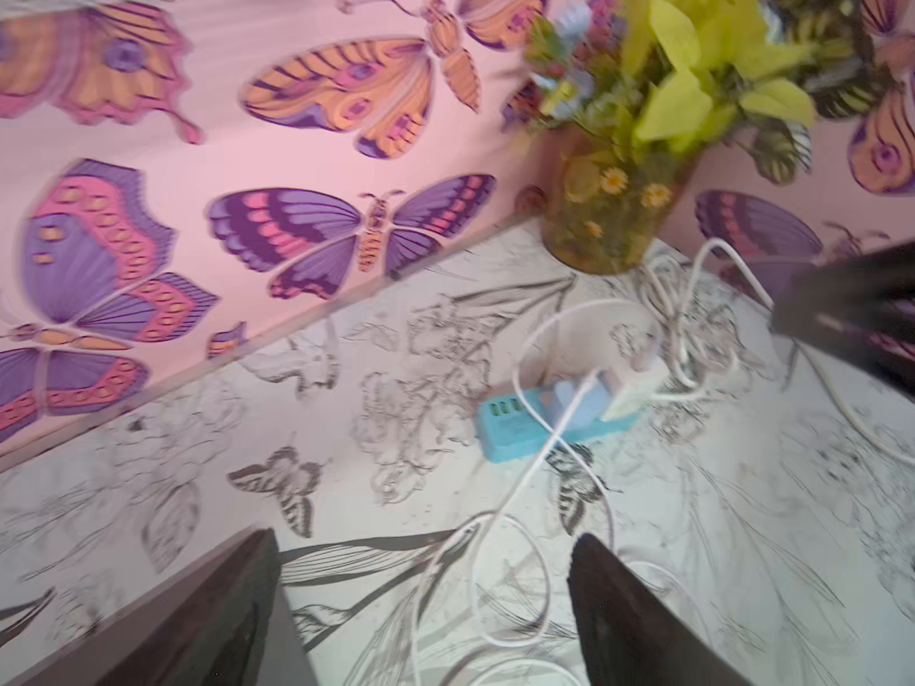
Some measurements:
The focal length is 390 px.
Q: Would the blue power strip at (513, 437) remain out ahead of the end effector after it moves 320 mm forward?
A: Nope.
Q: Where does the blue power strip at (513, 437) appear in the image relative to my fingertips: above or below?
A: The blue power strip at (513, 437) appears above the fingertips in the image.
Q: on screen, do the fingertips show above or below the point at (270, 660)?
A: In the image, the fingertips are above the point at (270, 660).
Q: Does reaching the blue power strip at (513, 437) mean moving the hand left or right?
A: Right, as far as I can tell.
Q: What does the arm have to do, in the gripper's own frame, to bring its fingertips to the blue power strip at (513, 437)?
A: It's 80 mm right, 148 mm down and 212 mm forward.
